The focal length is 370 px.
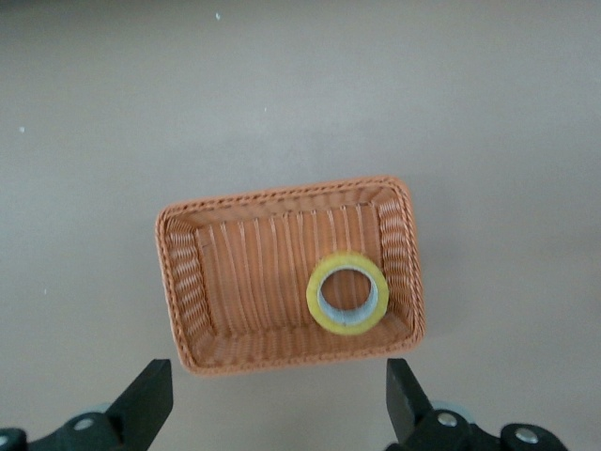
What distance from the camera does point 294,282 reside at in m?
0.55

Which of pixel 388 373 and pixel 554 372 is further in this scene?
pixel 554 372

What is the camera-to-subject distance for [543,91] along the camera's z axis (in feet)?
1.70

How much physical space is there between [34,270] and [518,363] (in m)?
0.75

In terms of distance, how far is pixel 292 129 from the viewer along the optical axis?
1.727ft

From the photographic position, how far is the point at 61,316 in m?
0.55

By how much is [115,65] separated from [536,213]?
0.65 metres

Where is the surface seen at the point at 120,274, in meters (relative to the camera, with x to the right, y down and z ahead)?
(-0.276, 0.068, 0.546)

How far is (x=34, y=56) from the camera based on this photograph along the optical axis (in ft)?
1.71

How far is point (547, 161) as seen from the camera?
1.725ft

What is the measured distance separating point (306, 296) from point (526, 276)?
329 mm

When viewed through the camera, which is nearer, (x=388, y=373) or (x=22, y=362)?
(x=388, y=373)

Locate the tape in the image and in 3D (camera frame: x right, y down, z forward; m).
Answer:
[346,293], at (0.065, 0.096, 0.548)

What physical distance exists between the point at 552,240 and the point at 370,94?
0.34 metres

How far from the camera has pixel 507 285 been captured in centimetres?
54.0

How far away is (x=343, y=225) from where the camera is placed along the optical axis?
1.767ft

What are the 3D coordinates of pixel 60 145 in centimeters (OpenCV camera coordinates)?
(-35.8, -12.4, 53.1)

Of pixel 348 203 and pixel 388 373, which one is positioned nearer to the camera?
pixel 388 373
